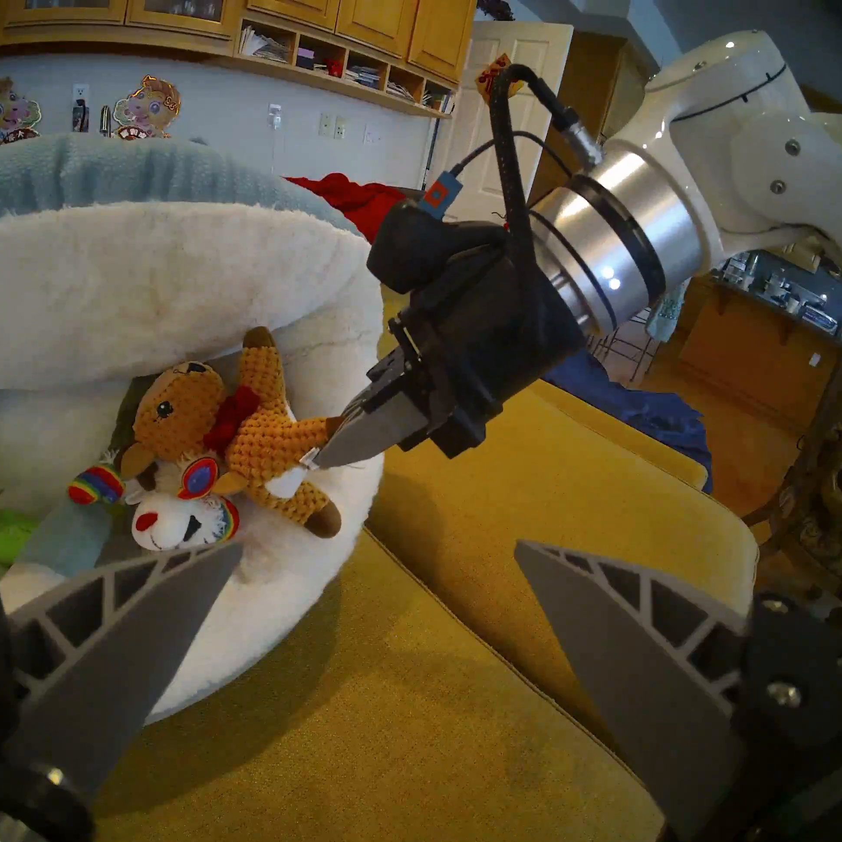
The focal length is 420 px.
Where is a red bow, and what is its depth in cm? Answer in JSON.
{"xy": [237, 405], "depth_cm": 28.9}
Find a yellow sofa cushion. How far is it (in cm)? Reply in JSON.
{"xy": [380, 737], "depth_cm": 30.2}
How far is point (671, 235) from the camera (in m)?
0.16
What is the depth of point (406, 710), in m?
0.32
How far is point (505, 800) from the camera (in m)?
0.27
